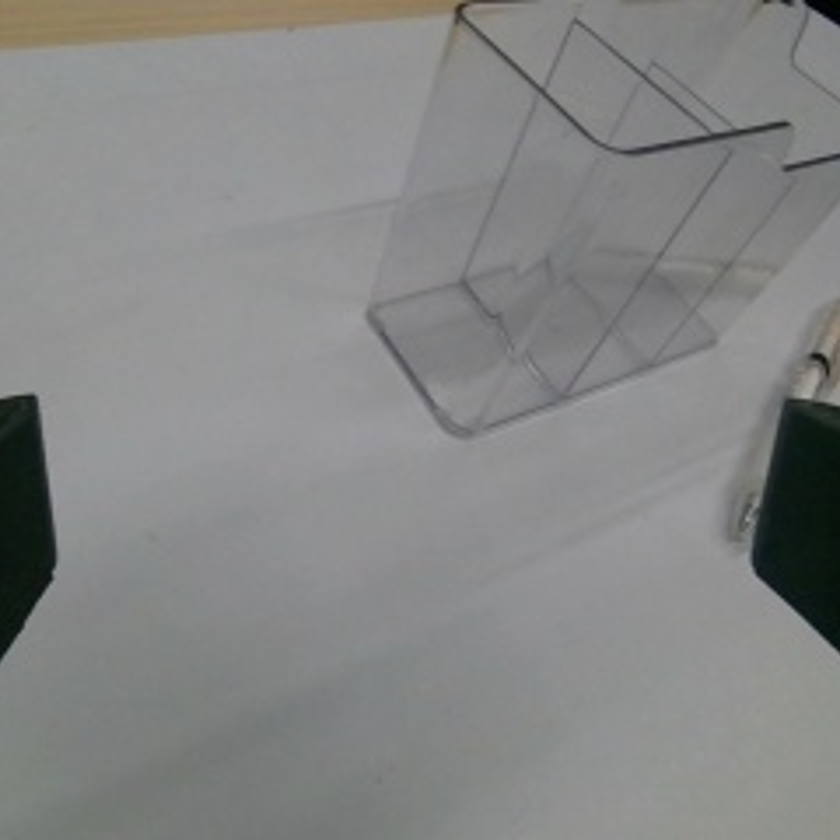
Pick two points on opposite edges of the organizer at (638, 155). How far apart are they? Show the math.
Physical size ≈ 14.0 cm
Opposite edges: (385, 252), (817, 87)
Apparent size = √((817 - 385)² + (252 - 87)²) = 462 px
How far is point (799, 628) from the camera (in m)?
0.215
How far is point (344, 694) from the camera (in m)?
0.179
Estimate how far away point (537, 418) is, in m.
0.243
